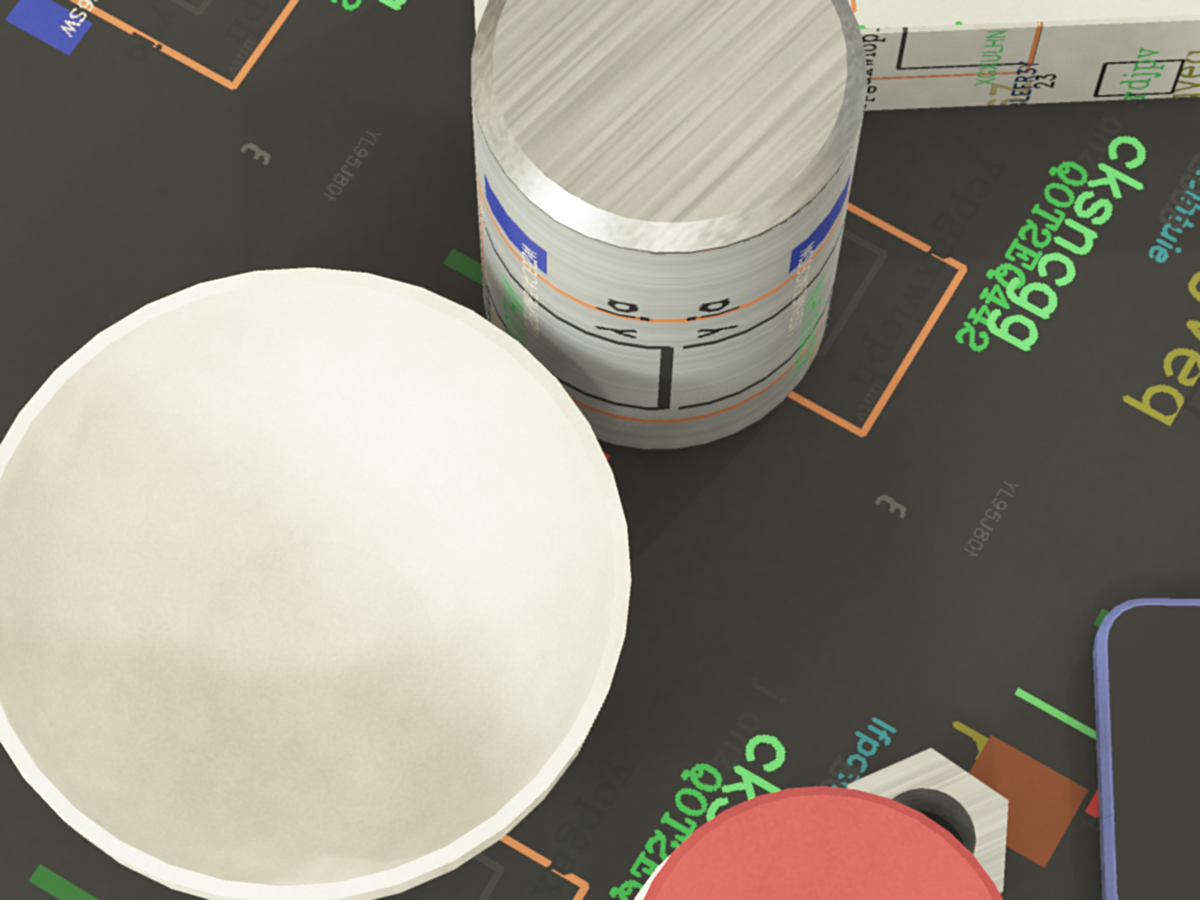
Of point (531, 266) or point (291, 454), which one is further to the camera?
point (291, 454)

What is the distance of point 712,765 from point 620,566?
0.063 metres

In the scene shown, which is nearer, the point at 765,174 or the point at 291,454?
the point at 765,174

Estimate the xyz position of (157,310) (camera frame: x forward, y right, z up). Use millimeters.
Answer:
(691, -87, 28)

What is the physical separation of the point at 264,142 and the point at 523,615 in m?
0.127

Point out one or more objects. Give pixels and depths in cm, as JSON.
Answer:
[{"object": "can", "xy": [666, 199], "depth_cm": 64.0}]

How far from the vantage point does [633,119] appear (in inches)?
25.42

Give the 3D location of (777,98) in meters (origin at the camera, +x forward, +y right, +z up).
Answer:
(0.647, 0.033, 0.065)

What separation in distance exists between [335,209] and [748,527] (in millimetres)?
115

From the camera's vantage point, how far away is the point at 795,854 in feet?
1.916

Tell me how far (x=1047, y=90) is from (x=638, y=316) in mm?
140

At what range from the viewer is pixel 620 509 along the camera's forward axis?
2.220 ft

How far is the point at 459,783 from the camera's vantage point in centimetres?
70.1

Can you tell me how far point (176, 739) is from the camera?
2.333ft

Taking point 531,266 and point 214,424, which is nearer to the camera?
point 531,266

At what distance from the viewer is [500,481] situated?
0.715 meters

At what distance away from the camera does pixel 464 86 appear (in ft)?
2.528

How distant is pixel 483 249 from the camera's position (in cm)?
71.0
